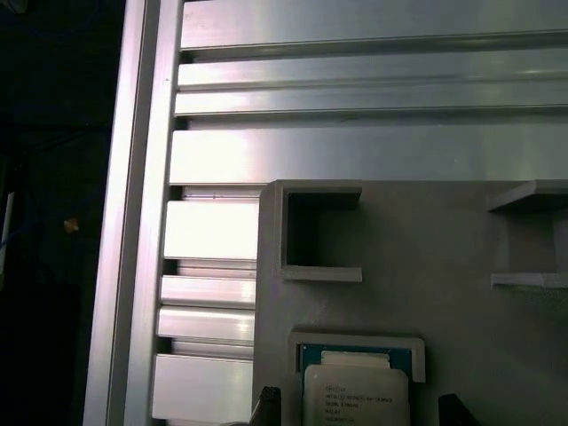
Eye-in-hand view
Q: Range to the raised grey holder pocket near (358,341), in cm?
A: 15.3 centimeters
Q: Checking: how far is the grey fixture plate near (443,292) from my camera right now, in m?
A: 0.160 meters
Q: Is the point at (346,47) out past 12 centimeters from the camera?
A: Yes
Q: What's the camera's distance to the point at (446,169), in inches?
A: 6.8 inches
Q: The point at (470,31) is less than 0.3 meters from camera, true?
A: Yes
